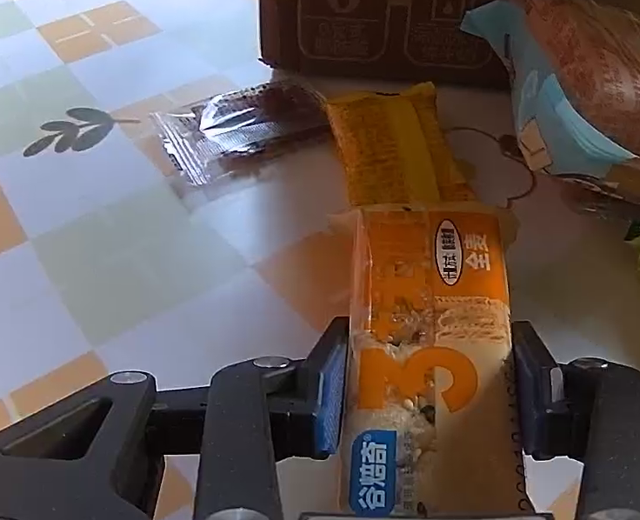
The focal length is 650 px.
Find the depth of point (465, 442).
Roughly 12.1 cm.
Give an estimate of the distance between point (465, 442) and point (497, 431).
0.7 cm
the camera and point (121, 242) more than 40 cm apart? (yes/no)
No.
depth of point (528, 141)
18.7 cm from the camera.
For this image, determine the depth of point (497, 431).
Looks like 12.2 cm.
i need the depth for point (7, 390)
Estimated at 16.7 cm.
